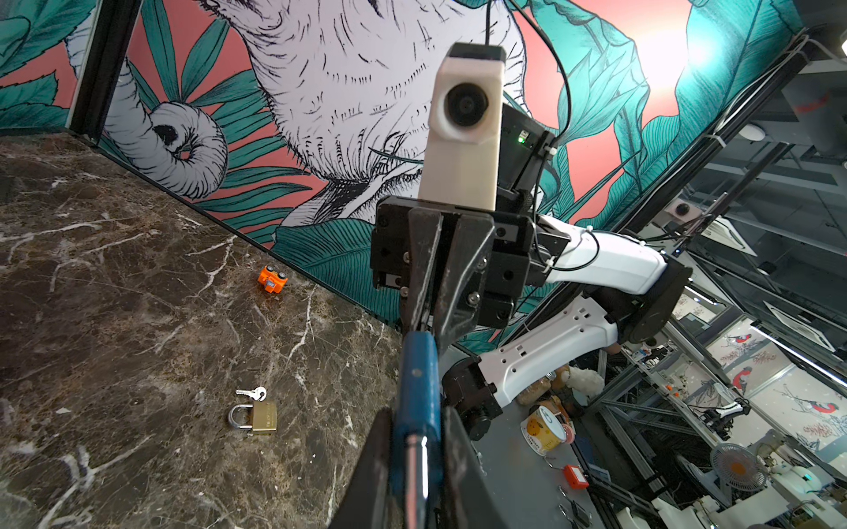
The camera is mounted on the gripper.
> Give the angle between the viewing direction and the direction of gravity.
about 72°
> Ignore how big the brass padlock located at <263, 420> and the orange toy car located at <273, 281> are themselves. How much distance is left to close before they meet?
about 0.191 metres
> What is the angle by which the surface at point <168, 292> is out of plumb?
about 90°
